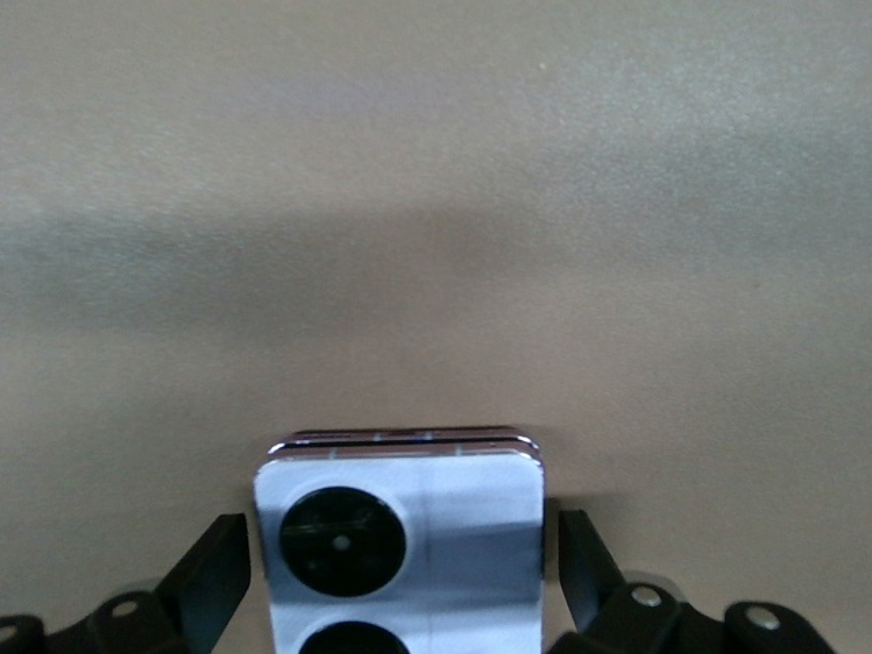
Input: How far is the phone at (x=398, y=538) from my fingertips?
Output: 33 mm.
